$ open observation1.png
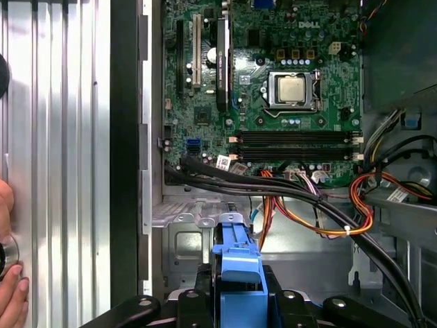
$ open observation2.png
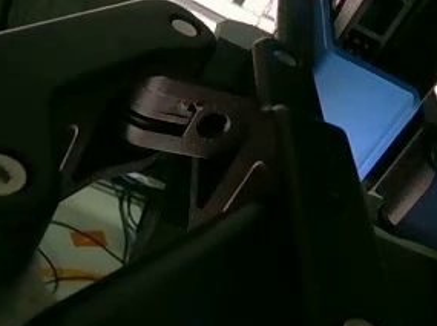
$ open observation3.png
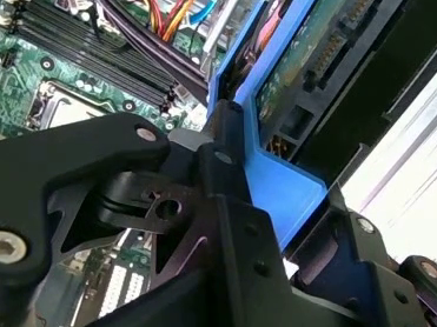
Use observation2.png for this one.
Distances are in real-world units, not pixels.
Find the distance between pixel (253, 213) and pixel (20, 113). Approximately 1.3 in.
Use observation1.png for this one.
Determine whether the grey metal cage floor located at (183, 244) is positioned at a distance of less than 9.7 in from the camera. no
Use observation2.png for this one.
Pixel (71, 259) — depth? 64.9 in from the camera.
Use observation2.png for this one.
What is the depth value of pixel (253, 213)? Looks like 3.4 in.
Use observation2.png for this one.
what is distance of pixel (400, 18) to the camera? That's 5.0 in.
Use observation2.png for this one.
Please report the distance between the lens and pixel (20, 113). Roughly 3.2 in.
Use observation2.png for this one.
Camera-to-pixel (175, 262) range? The depth is 3.0 in.
